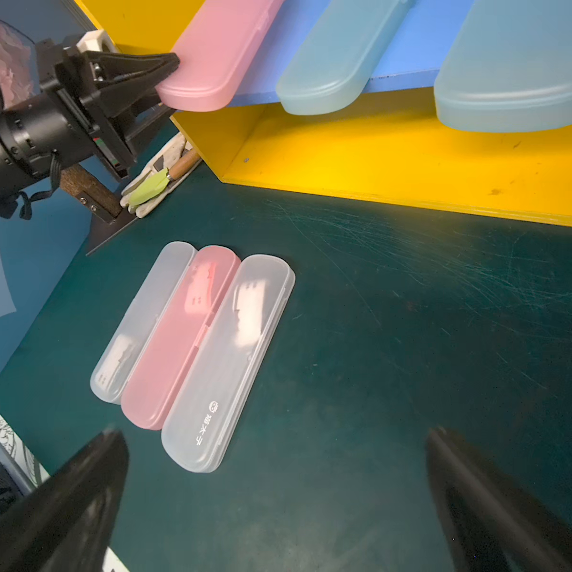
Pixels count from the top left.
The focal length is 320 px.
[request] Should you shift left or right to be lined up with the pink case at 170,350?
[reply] left
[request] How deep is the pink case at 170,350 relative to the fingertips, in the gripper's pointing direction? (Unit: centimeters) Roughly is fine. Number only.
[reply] 24
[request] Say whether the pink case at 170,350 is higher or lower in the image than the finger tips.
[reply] higher
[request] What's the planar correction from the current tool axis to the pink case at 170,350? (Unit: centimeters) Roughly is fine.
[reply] left by 12, then down by 17
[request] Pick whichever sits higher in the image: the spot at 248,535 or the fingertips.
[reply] the fingertips
